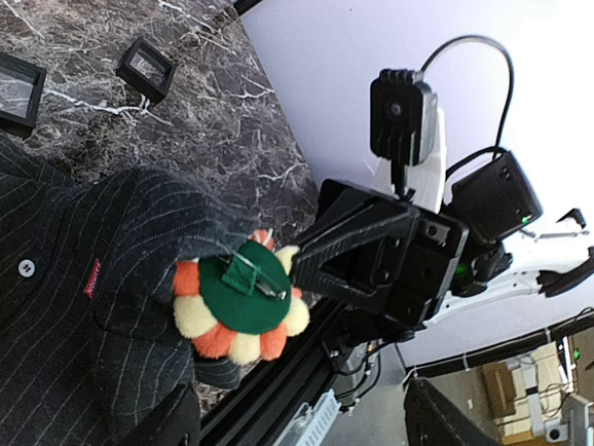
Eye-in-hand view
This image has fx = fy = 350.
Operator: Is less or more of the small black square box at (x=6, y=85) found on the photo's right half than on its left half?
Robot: less
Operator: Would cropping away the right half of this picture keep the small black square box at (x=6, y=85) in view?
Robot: yes
